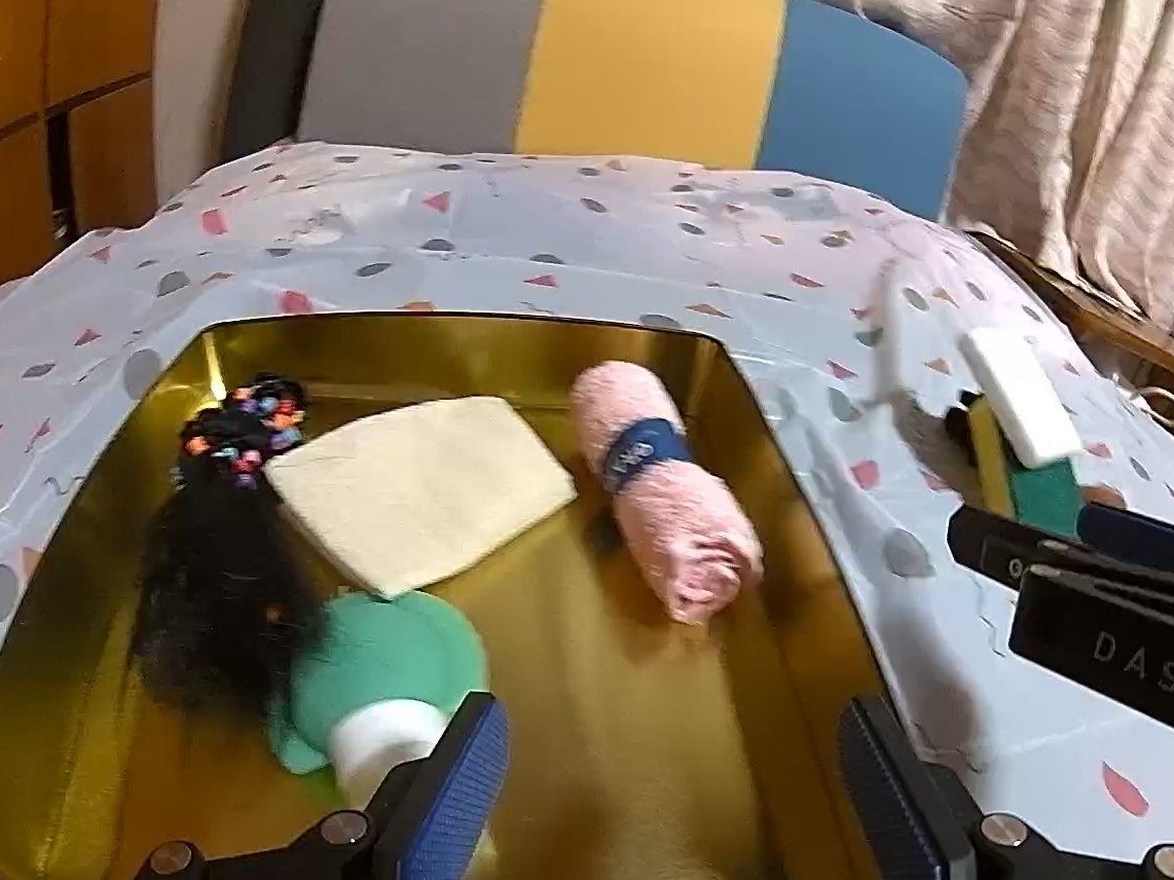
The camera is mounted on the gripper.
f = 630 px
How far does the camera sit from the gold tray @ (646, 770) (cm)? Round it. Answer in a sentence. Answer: Seen from the camera, the gold tray @ (646, 770) lies at a depth of 20 cm.
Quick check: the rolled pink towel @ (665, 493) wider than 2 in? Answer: No.
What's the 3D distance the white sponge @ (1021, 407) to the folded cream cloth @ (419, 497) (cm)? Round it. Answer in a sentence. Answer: The segment joining the white sponge @ (1021, 407) and the folded cream cloth @ (419, 497) has a length of 34 cm.
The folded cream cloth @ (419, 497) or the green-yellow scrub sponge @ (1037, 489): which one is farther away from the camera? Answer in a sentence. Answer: Between the folded cream cloth @ (419, 497) and the green-yellow scrub sponge @ (1037, 489), the object deeper in the scene is the green-yellow scrub sponge.
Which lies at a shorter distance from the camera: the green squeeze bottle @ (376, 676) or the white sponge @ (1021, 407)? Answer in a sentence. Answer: Comparing the green squeeze bottle @ (376, 676) and the white sponge @ (1021, 407), the smaller distance from the camera belongs to the green squeeze bottle.
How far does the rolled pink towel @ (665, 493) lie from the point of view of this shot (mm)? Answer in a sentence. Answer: Measured from the camera, the rolled pink towel @ (665, 493) is 230 mm away.
